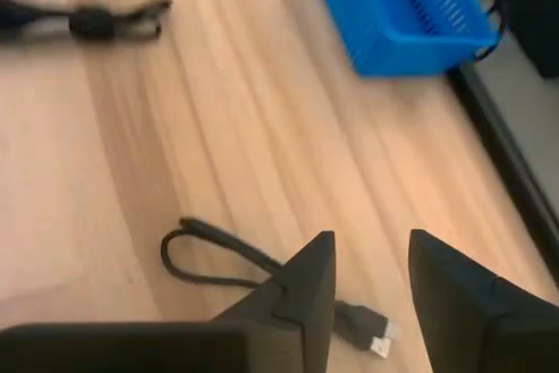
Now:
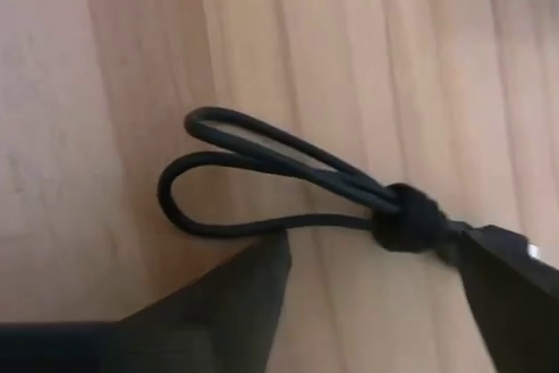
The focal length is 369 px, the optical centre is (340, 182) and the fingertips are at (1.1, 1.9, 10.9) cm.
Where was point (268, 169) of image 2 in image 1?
[219, 243]
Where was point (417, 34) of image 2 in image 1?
[291, 151]
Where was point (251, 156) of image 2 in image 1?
[211, 237]
